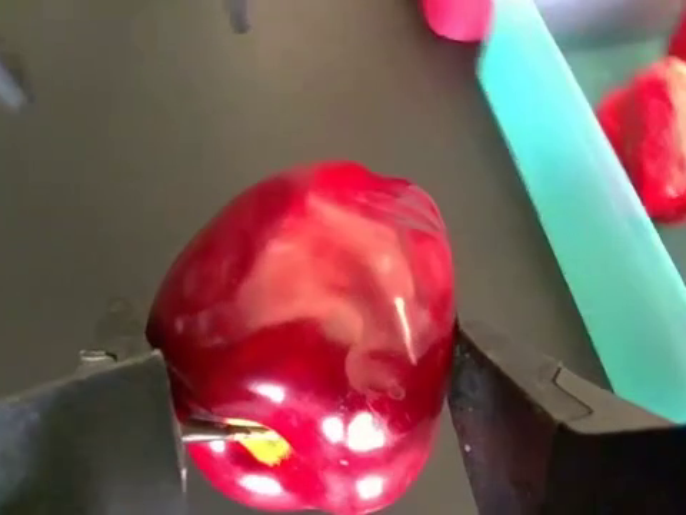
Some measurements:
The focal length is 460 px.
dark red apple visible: yes
